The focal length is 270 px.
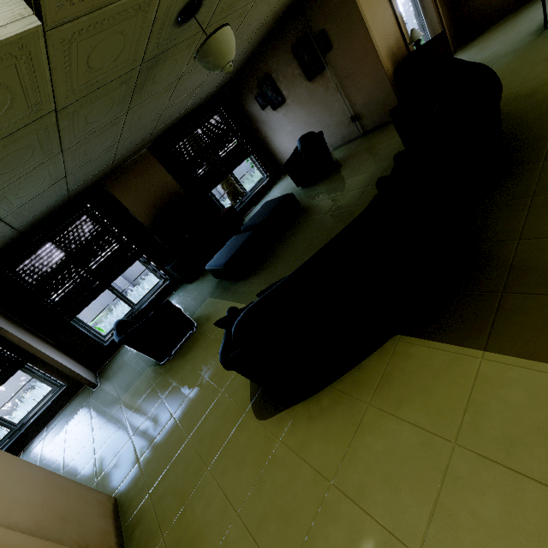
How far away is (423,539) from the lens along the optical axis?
1201mm

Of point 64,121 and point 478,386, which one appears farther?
point 64,121

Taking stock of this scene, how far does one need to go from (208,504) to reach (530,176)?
3644 mm

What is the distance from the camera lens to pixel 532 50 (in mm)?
4066

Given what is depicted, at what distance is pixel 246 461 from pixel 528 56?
20.7 ft

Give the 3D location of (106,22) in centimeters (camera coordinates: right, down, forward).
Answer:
(-119, -178, 195)

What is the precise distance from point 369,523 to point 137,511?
207cm

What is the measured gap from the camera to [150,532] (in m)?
2.11

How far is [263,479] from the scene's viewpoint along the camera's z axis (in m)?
1.85

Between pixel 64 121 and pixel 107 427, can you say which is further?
pixel 107 427

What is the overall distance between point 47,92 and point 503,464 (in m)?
3.69

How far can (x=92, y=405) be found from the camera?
4719mm

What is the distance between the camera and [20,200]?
3.60 metres

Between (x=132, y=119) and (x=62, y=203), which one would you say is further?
(x=62, y=203)

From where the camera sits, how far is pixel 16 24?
1.51 m

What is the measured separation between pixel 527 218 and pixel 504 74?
11.7 feet

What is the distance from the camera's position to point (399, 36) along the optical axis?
5406 mm

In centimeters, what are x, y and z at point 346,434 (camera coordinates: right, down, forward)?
(46, 101, 173)

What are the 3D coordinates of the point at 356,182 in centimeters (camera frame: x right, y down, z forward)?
(138, -152, 458)

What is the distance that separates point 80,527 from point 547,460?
2.94 m

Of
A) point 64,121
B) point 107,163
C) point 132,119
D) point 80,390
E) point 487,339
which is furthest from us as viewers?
point 80,390

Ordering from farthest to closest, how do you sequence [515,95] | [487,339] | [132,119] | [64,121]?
[132,119] → [515,95] → [64,121] → [487,339]

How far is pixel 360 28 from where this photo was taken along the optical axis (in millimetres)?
4879
